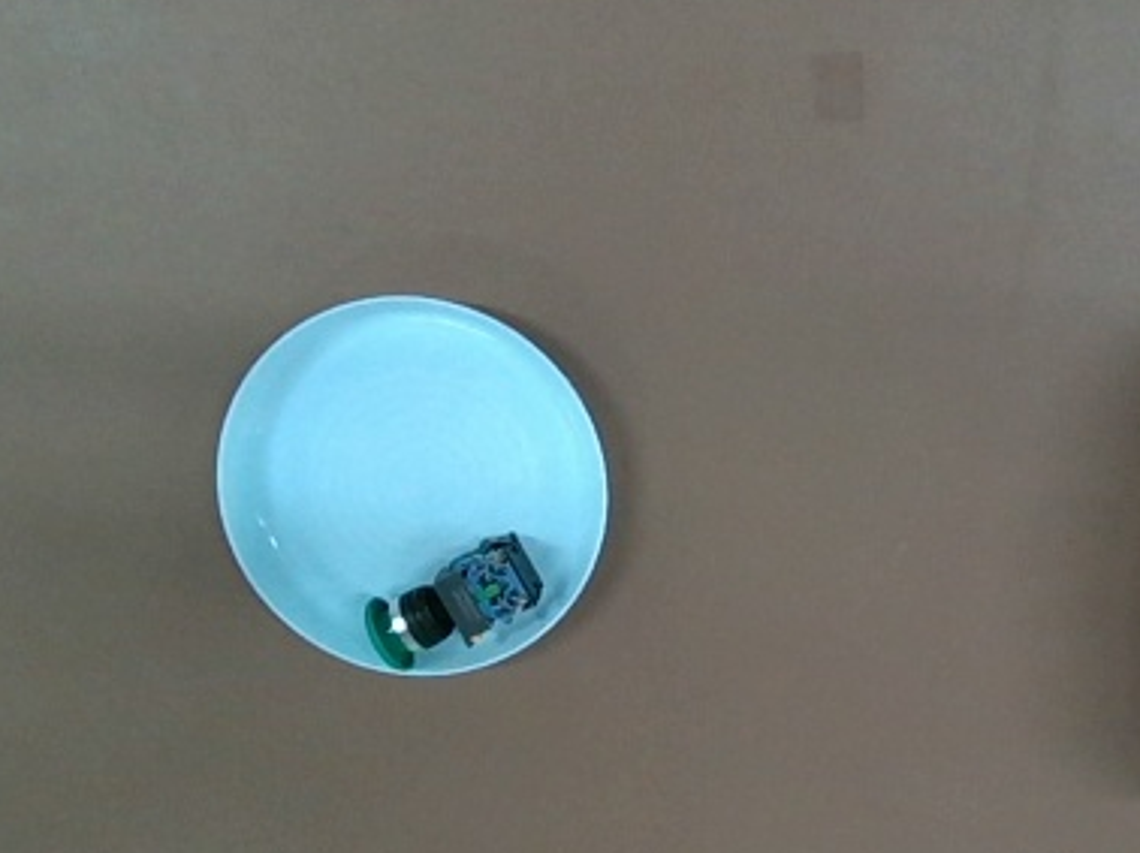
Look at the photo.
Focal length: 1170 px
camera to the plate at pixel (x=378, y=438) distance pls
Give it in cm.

It's about 56.3 cm away.

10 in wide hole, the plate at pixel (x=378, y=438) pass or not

yes

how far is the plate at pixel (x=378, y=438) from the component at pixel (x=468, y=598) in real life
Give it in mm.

That's roughly 90 mm.

